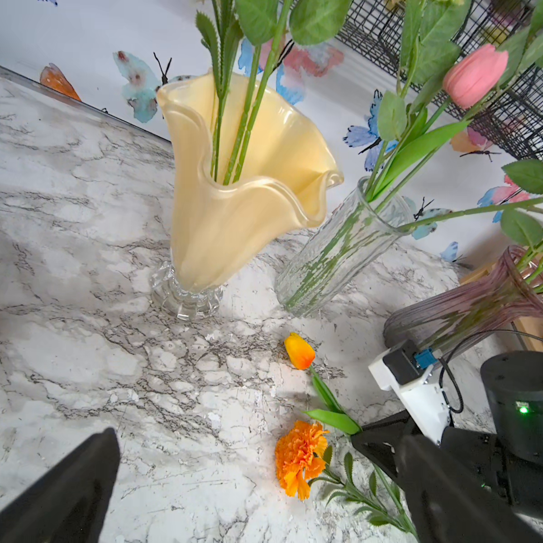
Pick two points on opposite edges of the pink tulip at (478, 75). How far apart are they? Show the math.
True span ≈ 3.3 cm
Edge pixels: (463, 59), (491, 88)
Span in the image = √((491 - 463)² + (88 - 59)²) = 40 px
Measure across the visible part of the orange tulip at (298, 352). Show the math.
True span ≈ 4.4 cm
Edge pixels: (286, 339), (310, 365)
Span in the image = √((310 - 286)² + (365 - 339)²) = 35 px
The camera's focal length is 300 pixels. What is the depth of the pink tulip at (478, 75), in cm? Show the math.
Depth = focal length · true span / span in the image = 300 · 3.3 / 40 = 24.8 cm
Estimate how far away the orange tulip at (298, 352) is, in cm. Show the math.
Depth = focal length · true span / span in the image = 300 · 4.4 / 35 = 37.7 cm
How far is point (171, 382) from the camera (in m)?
0.33
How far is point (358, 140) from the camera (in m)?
0.54
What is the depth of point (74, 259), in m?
0.35
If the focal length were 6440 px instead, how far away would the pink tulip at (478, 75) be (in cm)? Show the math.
Depth = focal length · true span / span in the image = 6440 · 3.3 / 40 = 531.3 cm
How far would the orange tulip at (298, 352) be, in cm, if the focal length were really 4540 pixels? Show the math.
Depth = focal length · true span / span in the image = 4540 · 4.4 / 35 = 570.7 cm
